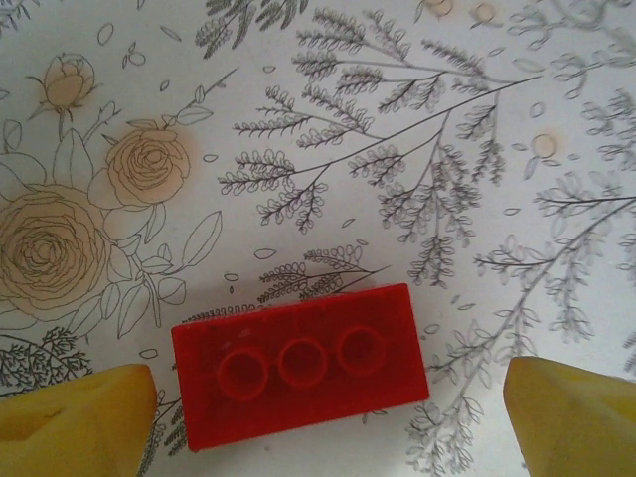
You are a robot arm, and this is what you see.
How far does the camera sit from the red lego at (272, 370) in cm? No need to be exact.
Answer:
10
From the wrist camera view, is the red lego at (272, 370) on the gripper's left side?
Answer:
Yes
